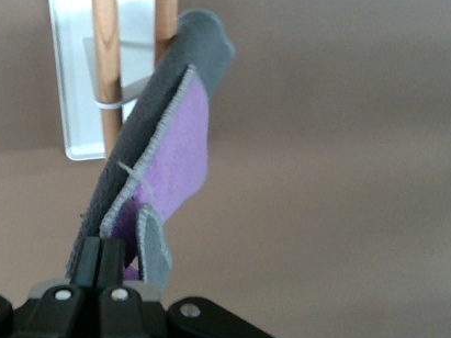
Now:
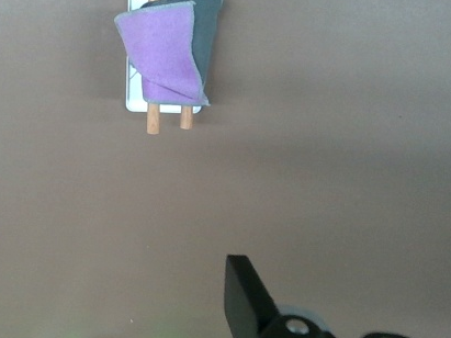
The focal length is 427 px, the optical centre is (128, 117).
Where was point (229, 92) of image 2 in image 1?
[210, 118]
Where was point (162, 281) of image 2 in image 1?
hidden
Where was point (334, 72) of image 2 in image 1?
[346, 77]
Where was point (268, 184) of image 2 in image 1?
[258, 214]
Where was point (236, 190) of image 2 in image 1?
[220, 226]
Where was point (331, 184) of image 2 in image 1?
[331, 203]
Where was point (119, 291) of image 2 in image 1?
out of view
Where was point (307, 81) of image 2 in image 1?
[312, 92]
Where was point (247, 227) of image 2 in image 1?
[233, 260]
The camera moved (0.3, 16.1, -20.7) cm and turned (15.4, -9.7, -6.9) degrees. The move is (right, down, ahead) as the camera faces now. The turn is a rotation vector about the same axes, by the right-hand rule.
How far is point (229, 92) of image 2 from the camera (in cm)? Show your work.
Match in image 1: (210, 118)
Lens distortion: small
With the camera's turn undone = (210, 118) rotated by (-15.4, 9.7, 6.9) degrees = (286, 254)
Disparity in y = 254 − 92 = 162 px
Pixels from centre = 254 − 117 = 137 px
Depth = (focal length × move down − pixels from centre × move ahead) ÷ disparity = (427 × 16.1 − 137 × (-20.7)) ÷ 162 = (6874.7 − (-2835.9)) ÷ 162 = 9710.6 ÷ 162 = 59.9 cm
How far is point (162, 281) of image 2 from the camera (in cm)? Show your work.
Match in image 1: hidden, so can't triangulate
Depth by eye ≈ 66.7 cm
